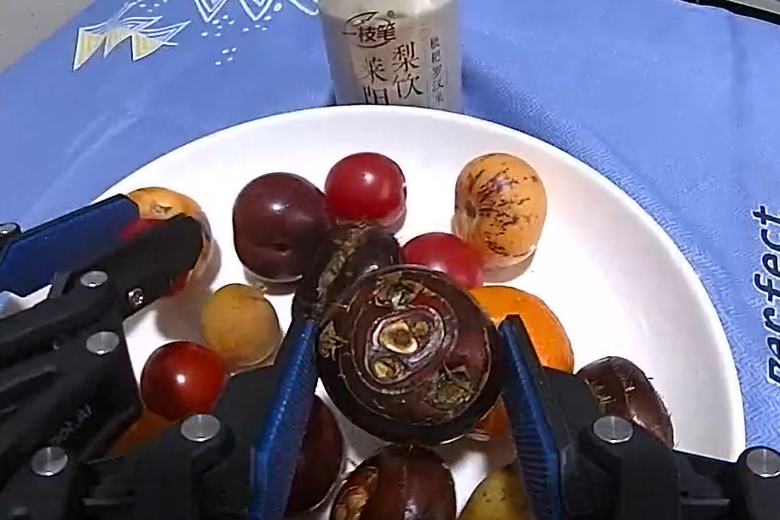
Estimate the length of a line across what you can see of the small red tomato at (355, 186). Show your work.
True size ≈ 3.1 cm
Opposite edges: (325, 183), (406, 192)
Apparent size = √((406 − 325)² + (192 − 183)²) = 81 px
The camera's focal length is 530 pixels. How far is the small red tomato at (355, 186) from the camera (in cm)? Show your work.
Distance = focal length × true size / apparent size = 530 × 3.1 / 81 = 20.3 cm
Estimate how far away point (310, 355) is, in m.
0.105
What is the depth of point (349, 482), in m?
0.117
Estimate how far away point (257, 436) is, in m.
0.073
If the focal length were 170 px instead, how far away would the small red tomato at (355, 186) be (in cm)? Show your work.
Distance = focal length × true size / apparent size = 170 × 3.1 / 81 = 6.5 cm
